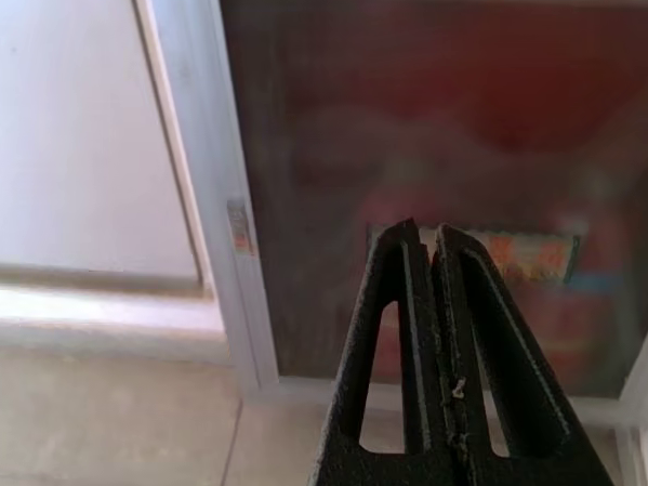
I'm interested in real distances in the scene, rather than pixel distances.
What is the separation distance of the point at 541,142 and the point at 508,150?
0.121 feet

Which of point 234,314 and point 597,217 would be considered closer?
point 597,217

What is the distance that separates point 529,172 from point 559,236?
0.11 metres

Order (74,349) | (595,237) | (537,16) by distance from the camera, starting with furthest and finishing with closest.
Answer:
(74,349), (595,237), (537,16)

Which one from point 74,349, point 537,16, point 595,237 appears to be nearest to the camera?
point 537,16

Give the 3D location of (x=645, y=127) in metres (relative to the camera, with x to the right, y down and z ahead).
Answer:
(0.351, -0.126, 0.751)

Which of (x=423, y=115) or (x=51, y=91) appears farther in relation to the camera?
(x=51, y=91)

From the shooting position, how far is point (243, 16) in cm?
73.8

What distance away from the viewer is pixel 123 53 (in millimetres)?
1043

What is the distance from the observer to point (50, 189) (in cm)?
125.7

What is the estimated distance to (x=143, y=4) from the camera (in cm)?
99.1

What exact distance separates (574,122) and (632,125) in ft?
0.20

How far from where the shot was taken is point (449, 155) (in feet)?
2.67

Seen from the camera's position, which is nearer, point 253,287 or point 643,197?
point 643,197

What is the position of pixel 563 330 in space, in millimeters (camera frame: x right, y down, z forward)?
(347, 126, 996)

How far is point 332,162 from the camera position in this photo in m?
0.85

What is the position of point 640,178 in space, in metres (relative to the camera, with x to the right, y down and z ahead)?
(0.368, -0.075, 0.797)

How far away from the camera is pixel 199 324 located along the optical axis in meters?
1.40

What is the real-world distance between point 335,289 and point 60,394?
2.399 ft

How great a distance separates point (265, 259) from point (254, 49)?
0.32m

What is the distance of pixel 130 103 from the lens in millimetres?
1104

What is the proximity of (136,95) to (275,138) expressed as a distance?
0.35 m

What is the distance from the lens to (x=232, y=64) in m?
0.78
